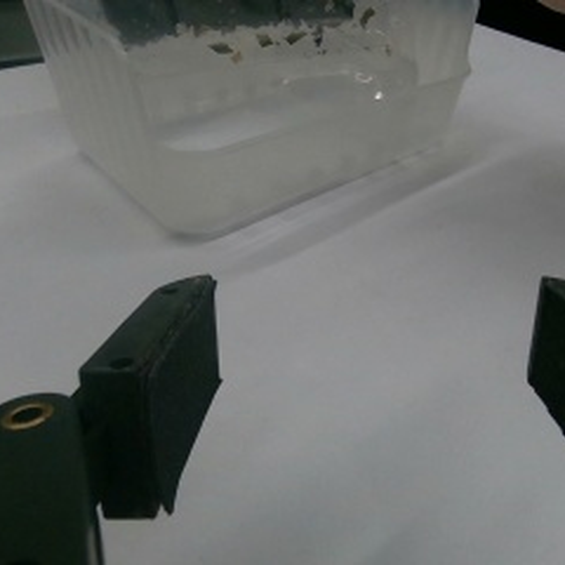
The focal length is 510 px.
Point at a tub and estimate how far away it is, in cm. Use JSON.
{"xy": [262, 116], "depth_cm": 35.8}
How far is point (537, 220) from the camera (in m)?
0.300
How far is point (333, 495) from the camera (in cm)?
16.5
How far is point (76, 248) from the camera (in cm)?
24.0
